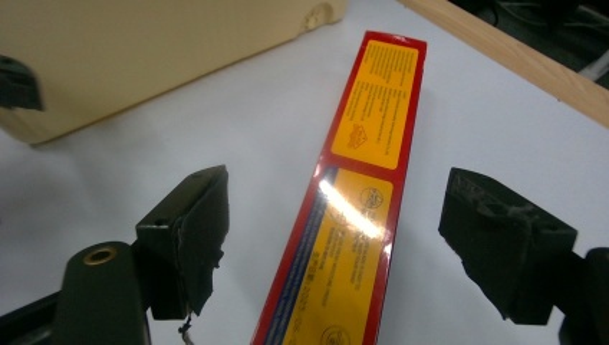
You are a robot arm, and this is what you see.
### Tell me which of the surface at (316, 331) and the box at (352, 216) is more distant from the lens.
the box at (352, 216)

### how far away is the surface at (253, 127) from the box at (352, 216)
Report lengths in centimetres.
around 13.6 centimetres

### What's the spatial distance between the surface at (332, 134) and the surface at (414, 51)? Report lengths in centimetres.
around 11.1 centimetres

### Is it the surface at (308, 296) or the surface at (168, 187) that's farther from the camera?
the surface at (168, 187)

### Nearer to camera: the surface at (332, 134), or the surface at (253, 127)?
the surface at (332, 134)

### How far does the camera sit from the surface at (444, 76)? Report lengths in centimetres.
around 31.8 centimetres

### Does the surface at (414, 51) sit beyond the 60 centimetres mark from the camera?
nope

